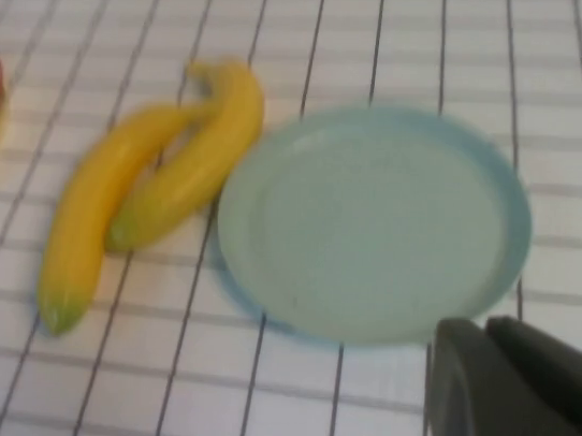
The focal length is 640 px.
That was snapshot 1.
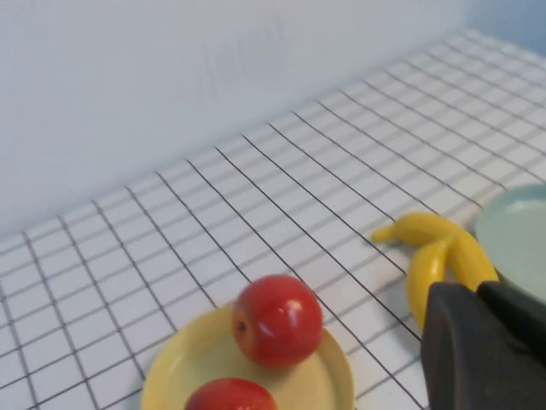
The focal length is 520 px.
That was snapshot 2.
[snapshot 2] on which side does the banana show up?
Right

